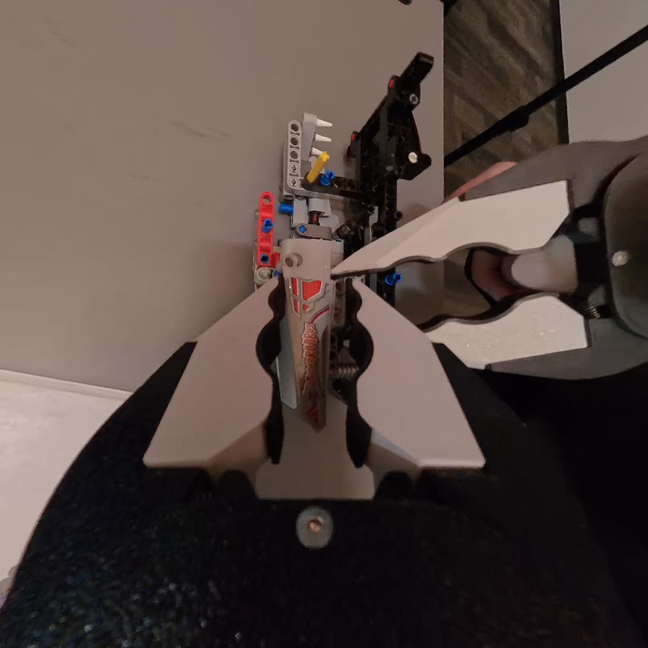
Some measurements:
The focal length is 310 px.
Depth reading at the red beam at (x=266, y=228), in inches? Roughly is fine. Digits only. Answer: 6
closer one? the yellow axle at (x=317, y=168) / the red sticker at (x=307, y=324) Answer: red sticker
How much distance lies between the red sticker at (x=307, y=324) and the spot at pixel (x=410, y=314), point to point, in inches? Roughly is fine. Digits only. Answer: 6
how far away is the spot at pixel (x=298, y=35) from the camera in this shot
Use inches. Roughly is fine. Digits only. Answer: 9
